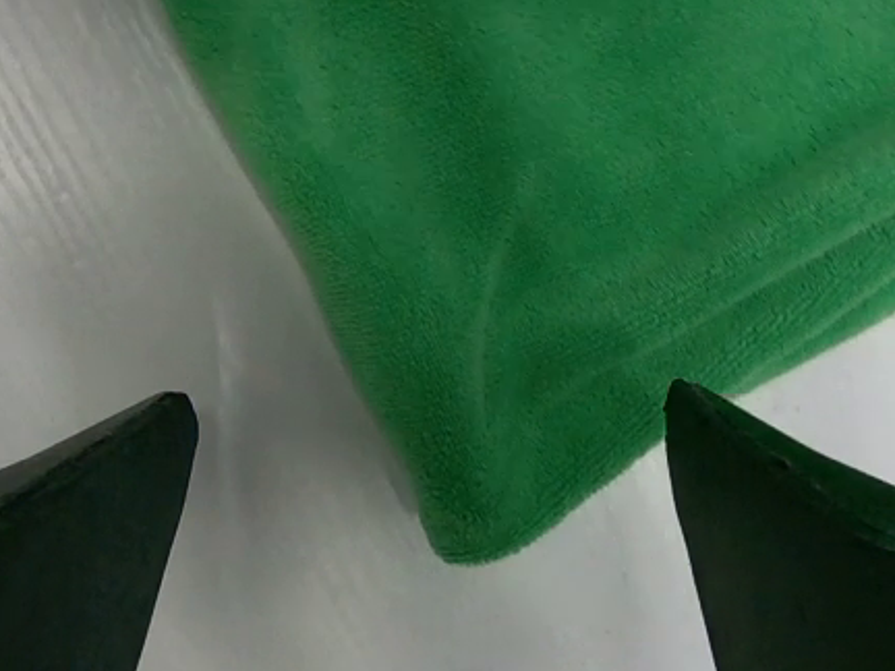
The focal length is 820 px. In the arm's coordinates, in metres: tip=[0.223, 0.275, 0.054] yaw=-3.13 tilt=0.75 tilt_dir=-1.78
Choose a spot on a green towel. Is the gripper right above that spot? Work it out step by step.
Green towel: at (624, 96)
Going straight down, the gripper lands at: (413, 384)
Offset right in the picture ≈ 0.044 m
Offset up in the picture ≈ 0.057 m
Picture right, in the arm's axes = (cos(yaw), sin(yaw)) = (cos(-3.13), sin(-3.13)) = (-1.000, -0.012)
Picture up, in the arm's axes = (-sin(yaw), cos(yaw)) = (0.012, -1.000)
Move = offset right * picture right + offset up * picture up = 0.044 * (-1.000, -0.012) + 0.057 * (0.012, -1.000) = (-0.043, -0.058) m
Target = tip + move = (0.223, 0.275) + (-0.043, -0.058) = (0.180, 0.217) m
Distance to move = sqrt((-0.043)^2 + (-0.058)^2) = 0.072 m
Lined up (within 0.02 m)? 0.072 >= 0.02, so no
